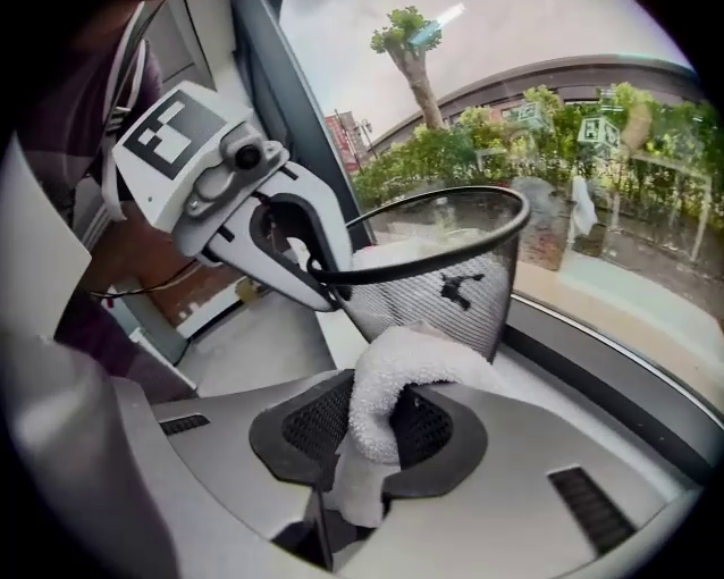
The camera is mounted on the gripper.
Operator: How far off is the cloth at (390, 385) from the point at (469, 409), in meters? Reply in plain English.
Robot: I'd say 0.040 m.
Operator: Not the pixel distance, the real one: how far is the point at (396, 408) from the point at (306, 219), in meters? Reply in plain English.
Robot: Close to 0.139 m.
Operator: What's the depth of the point at (469, 409) in this frame, in meters? Reply in plain English.
Robot: Depth: 0.056 m.
Operator: How far is the cloth at (390, 385) from me, looking through this camera, in meters? Reply in plain English.
Robot: Maybe 0.084 m.
